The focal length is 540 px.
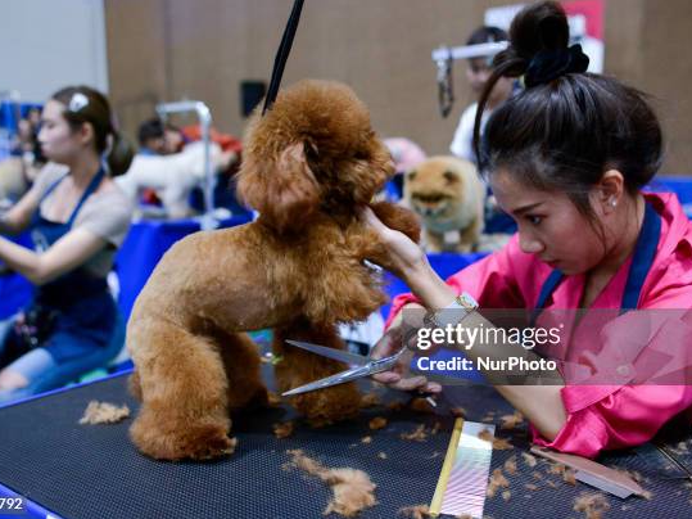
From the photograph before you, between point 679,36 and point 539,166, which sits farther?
point 679,36

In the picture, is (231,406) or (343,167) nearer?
(343,167)

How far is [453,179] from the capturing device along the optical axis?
71.5 inches

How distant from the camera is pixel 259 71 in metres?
3.82

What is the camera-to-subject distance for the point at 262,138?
64 centimetres

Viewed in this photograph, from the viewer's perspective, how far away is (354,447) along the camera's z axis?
75cm

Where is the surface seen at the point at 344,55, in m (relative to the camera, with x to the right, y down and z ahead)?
(-0.01, -1.05, 2.80)

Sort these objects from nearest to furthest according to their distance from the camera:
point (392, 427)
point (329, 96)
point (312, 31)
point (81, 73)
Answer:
point (329, 96), point (392, 427), point (312, 31), point (81, 73)

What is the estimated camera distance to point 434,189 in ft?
5.81

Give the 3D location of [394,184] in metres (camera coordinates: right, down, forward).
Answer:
(0.20, -0.31, 2.23)

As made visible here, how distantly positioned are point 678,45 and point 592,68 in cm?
39

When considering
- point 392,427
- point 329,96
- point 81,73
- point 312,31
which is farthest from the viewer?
point 81,73

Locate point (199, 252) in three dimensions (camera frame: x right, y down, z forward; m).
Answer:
(-0.19, -0.01, 0.70)

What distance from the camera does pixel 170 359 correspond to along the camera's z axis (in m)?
0.68

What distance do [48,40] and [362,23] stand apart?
1.48m

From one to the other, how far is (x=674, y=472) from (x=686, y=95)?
1.72 metres

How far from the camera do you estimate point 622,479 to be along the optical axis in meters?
0.64

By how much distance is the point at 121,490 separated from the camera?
642mm

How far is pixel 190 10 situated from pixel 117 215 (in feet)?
5.32

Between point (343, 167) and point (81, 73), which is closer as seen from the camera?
point (343, 167)

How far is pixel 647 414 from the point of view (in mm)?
683

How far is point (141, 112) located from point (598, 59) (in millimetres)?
3854

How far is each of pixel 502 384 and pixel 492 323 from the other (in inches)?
3.7
